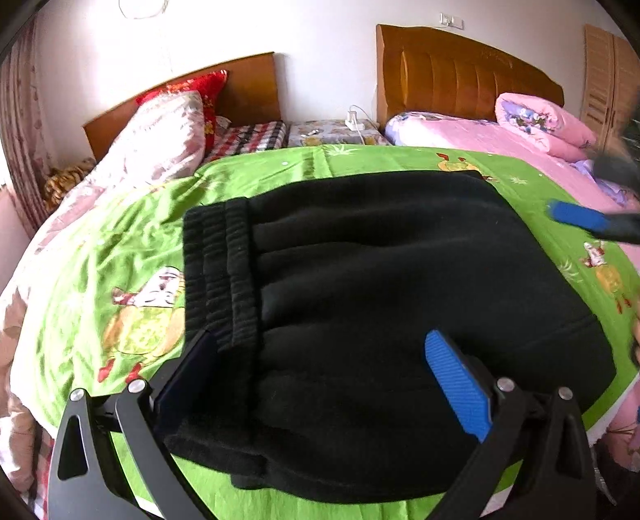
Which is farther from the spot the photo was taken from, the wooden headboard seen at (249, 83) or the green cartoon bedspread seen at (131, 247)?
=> The wooden headboard.
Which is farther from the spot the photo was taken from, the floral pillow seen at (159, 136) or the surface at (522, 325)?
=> The floral pillow seen at (159, 136).
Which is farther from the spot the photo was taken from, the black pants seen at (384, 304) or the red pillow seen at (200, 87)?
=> The red pillow.
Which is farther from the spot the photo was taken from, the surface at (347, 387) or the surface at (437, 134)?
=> The surface at (437, 134).
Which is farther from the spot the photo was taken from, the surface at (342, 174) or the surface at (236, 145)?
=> The surface at (236, 145).
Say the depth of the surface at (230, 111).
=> 1.26 metres.
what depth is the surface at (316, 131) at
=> 1.24 metres.
